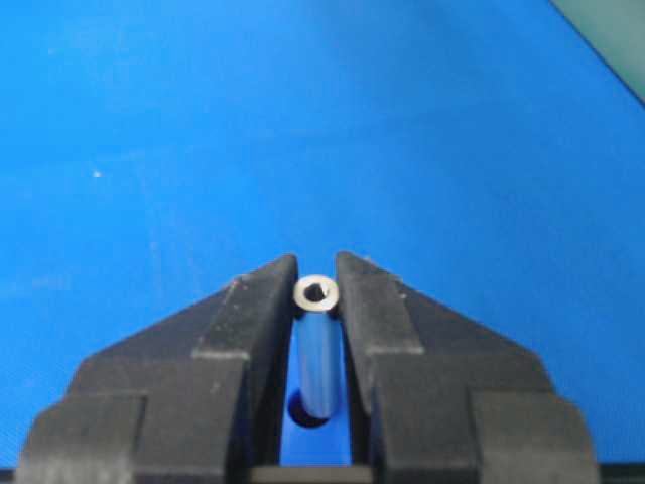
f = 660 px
Q: From where this photo was taken, how far away is the point at [187, 213]?
(1) 63 mm
(2) 131 mm
(3) 572 mm
(4) 274 mm
A: 4
Q: How much distance separates the camera from the point at [197, 458]?
(1) 40 mm
(2) 10 mm
(3) 20 mm
(4) 79 mm
A: 4
Q: Between the point at [216, 357] and the point at [349, 83], which is at greater depth?
(1) the point at [216, 357]
(2) the point at [349, 83]
A: 2
Q: Estimate the distance from the camera to the point at [286, 148].
(1) 299 mm
(2) 600 mm
A: 1
Q: How much larger is the depth of the point at [441, 194] than that of the point at [58, 431]?
(1) 377 mm
(2) 205 mm
A: 2
Q: Please give distance of the point at [441, 194] from the point at [58, 431].
(1) 514 mm
(2) 226 mm
(3) 341 mm
(4) 150 mm
A: 2
